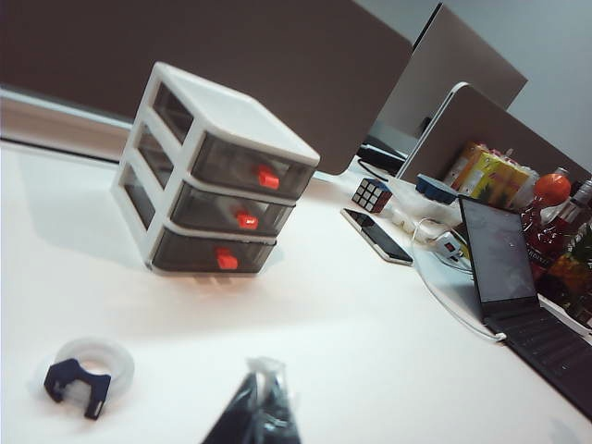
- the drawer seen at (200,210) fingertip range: 30.9 cm
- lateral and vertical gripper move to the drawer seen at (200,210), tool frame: left: 8.9 cm, down: 9.8 cm
